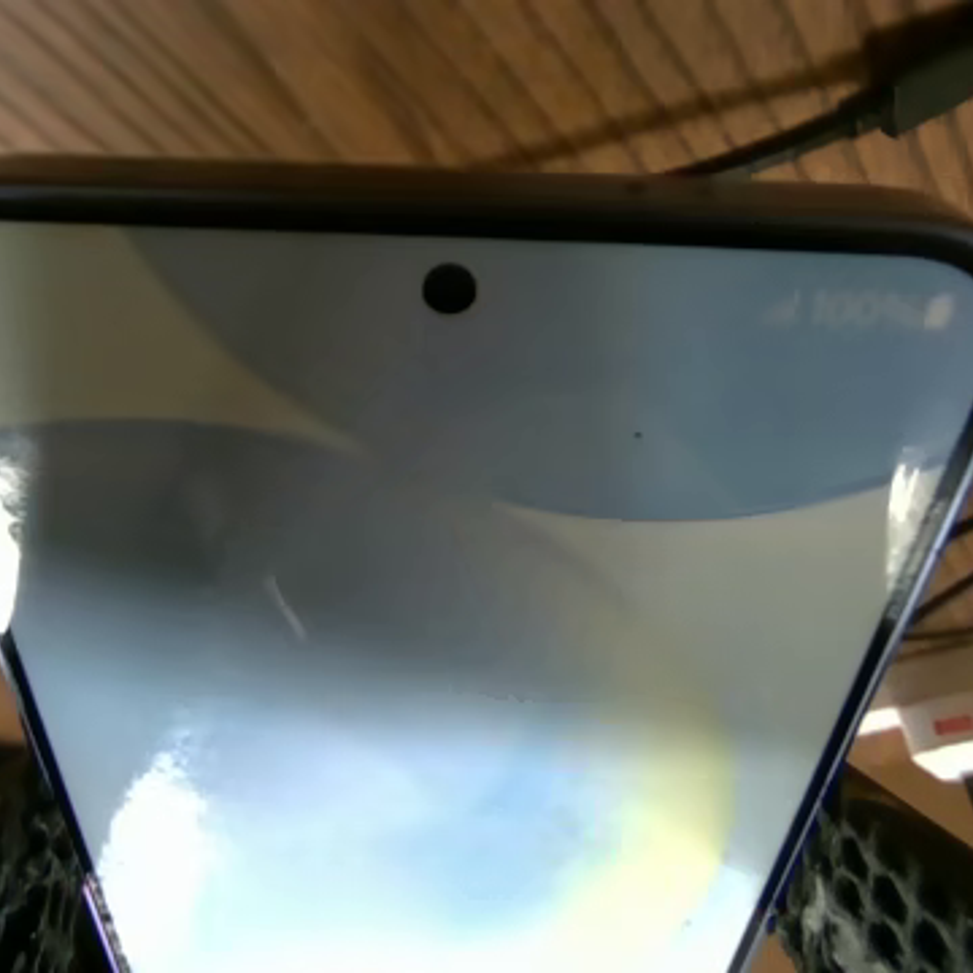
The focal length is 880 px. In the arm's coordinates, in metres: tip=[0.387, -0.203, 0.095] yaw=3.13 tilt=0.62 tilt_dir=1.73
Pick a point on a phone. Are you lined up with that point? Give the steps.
Phone: pixel (452, 468)
Going straight down, the gripper lands at: (442, 799)
Gap right in the image ≈ 0.003 m
Gap up in the image ≈ 0.043 m
Image right, in the arm's axes = (cos(yaw), sin(yaw)) = (cos(3.13), sin(3.13)) = (-1.000, 0.012)
Image up, in the arm's axes = (-sin(yaw), cos(yaw)) = (-0.012, -1.000)
Move = gap right × image right + gap up × image up = 0.003 × (-1.000, 0.012) + 0.043 × (-0.012, -1.000) = (-0.004, -0.043) m
Goal = tip + move = (0.387, -0.203) + (-0.004, -0.043) = (0.383, -0.246) m
Length of the move = √((-0.004)² + (-0.043)²) = 0.043 m
Lined up (within 0.02 m)? 0.043 ≥ 0.02, so no
